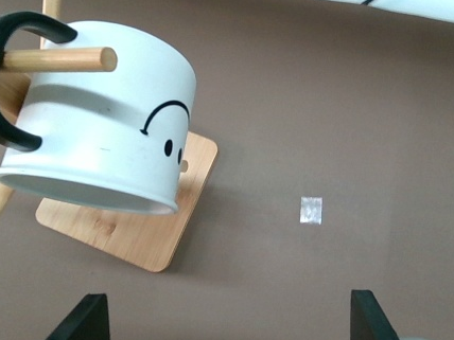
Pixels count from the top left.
(1) how much do we shift the wrist sideways to center the fingers on the small pale scrap
Use millimetres. Just the number. Count left as positive.
Solution: -70
(2) The cup: lateral and vertical shift needed to align the TCP? Use millimetres. Just the number. Count left and down as positive.
Solution: [+61, -69]
(3) What's the camera depth reading for the small pale scrap? Use millimetres. Just the number.
Solution: 473
(4) By how much should the gripper move forward to bring its tips level with the cup? Use millimetres. Just the number.
Solution: 36
